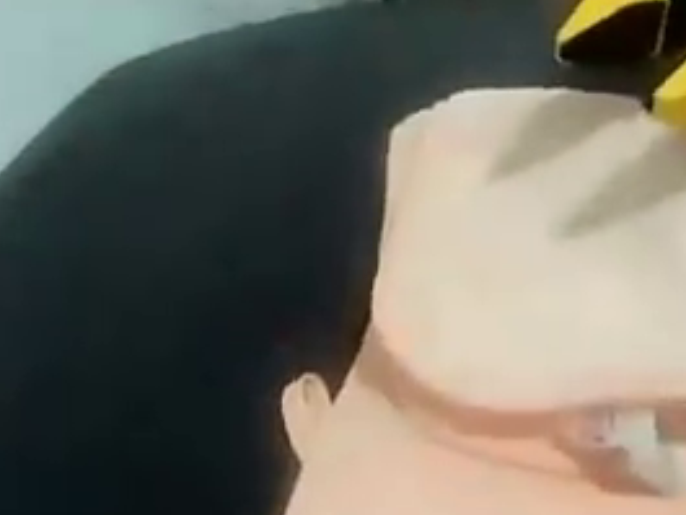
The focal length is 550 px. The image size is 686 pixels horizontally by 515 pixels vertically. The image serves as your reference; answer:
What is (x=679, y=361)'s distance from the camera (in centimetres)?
12.3

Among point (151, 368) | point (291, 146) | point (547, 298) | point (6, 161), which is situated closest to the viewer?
point (547, 298)

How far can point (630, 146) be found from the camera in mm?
195

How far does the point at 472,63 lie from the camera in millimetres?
341

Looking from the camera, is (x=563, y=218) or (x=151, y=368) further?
(x=151, y=368)

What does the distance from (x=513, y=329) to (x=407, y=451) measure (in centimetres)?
4.6

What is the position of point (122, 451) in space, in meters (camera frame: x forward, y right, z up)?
(0.179, -0.081, -0.068)

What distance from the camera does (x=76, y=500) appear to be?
0.167m

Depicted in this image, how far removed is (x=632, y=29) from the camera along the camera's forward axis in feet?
0.536

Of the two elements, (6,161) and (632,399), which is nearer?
(632,399)

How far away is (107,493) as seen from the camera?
0.546 ft

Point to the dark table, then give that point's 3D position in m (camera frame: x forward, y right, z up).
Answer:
(27, 446), at (0.193, -0.134, -0.074)

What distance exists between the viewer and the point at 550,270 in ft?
0.534

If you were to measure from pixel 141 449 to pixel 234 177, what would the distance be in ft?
0.551

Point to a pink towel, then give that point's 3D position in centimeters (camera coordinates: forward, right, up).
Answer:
(599, 317), at (14.3, 7.3, -1.5)

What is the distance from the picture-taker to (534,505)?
12.4 centimetres

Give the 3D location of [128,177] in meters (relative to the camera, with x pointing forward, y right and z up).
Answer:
(0.348, -0.144, 0.057)

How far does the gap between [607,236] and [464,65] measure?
0.683 ft

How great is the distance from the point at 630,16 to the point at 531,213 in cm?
8.2
